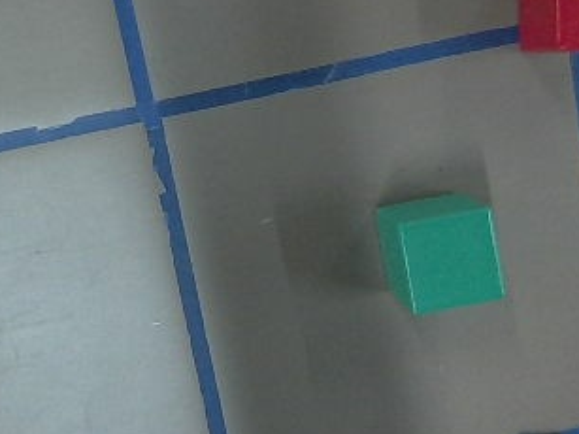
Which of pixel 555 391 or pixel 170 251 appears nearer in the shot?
pixel 170 251

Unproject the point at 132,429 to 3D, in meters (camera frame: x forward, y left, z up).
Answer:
(0.514, 0.091, -0.123)

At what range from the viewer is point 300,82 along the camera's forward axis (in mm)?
490

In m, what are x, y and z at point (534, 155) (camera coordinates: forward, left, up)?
(0.518, -0.138, 0.036)

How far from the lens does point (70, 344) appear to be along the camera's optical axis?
499 millimetres

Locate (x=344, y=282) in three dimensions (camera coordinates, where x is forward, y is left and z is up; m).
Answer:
(0.515, -0.031, -0.037)

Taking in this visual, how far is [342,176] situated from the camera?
0.503m

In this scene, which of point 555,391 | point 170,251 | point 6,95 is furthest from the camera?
point 555,391

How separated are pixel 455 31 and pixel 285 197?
133 millimetres

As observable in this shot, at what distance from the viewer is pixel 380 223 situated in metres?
0.502

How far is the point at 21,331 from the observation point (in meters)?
0.493

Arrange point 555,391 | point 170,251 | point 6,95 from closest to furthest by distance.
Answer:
point 6,95 → point 170,251 → point 555,391

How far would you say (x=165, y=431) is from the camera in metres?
0.517

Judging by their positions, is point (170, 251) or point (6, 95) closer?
point (6, 95)

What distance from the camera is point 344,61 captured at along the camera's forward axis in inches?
19.34

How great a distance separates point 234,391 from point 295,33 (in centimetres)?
20.9

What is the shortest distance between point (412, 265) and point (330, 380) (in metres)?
0.099

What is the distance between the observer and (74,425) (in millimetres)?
508

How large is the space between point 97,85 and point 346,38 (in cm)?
14.1

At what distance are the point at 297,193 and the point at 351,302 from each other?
0.235 ft

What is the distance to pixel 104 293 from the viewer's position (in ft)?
1.627

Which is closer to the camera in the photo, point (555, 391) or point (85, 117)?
point (85, 117)

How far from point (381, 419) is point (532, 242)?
13.5cm
